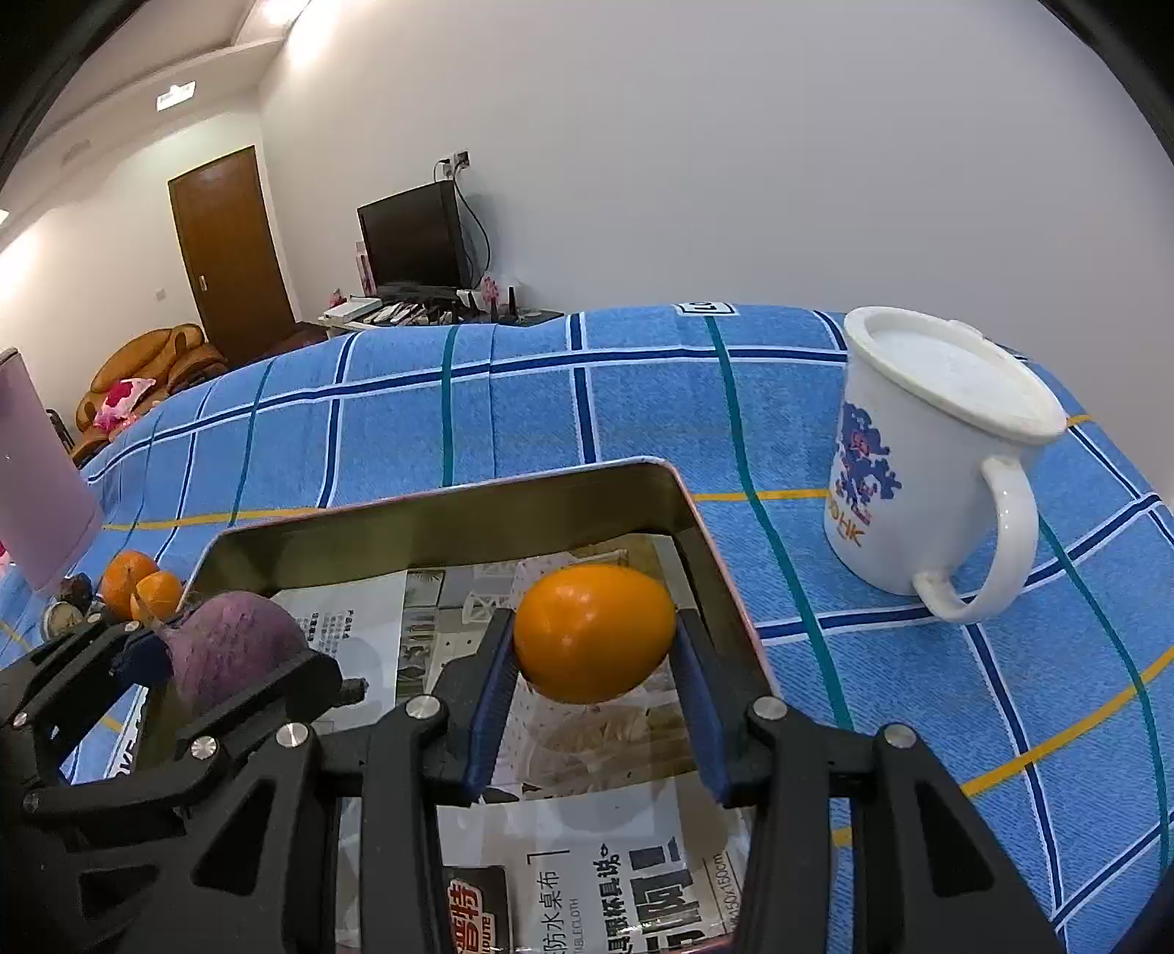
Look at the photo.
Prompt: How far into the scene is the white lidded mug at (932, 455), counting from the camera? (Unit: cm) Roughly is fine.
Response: ~11 centimeters

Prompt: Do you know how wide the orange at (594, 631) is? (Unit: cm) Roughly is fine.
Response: ~4 centimeters

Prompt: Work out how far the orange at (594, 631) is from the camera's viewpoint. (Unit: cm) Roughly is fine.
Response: ~10 centimeters

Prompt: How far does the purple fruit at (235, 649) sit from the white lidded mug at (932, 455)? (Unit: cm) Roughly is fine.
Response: ~22 centimeters

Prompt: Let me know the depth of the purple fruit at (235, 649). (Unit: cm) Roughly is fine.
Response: ~9 centimeters

